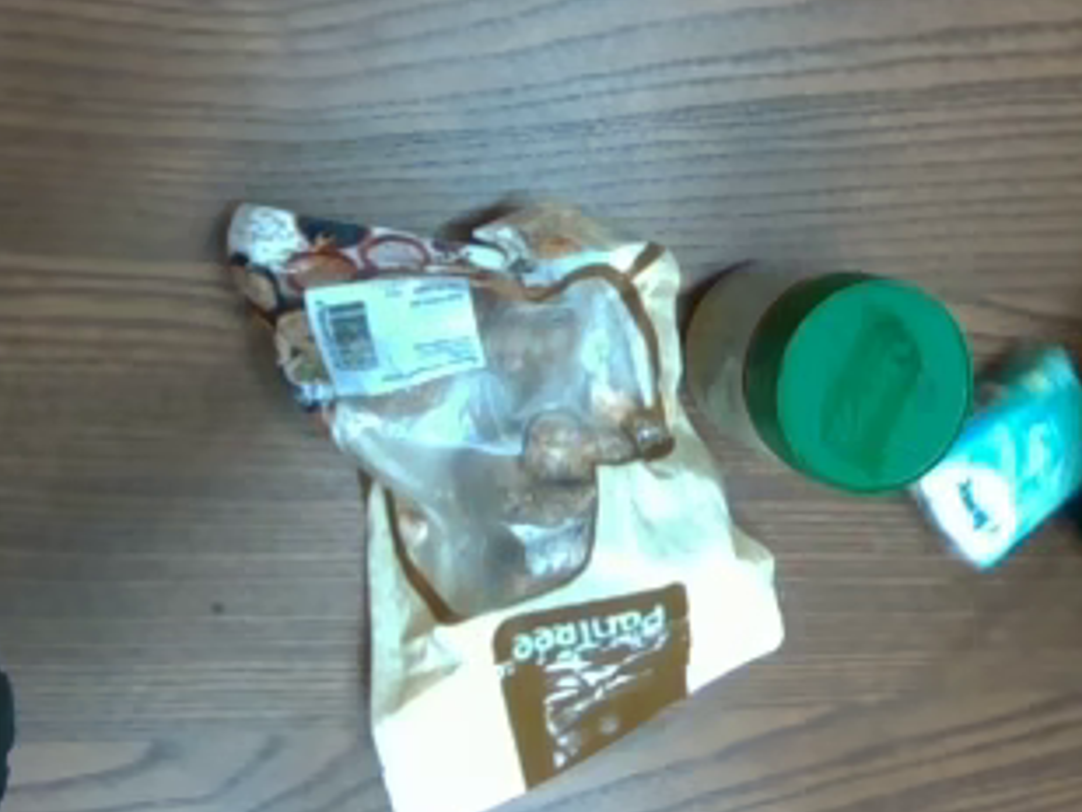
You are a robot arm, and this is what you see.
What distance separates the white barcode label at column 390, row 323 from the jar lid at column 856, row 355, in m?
0.140m
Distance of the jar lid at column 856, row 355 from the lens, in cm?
34.1cm
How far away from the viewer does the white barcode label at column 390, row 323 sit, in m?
0.346m
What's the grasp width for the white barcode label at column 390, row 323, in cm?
3.3cm
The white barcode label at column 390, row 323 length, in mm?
48mm
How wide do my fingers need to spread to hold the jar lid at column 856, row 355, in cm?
6.9cm
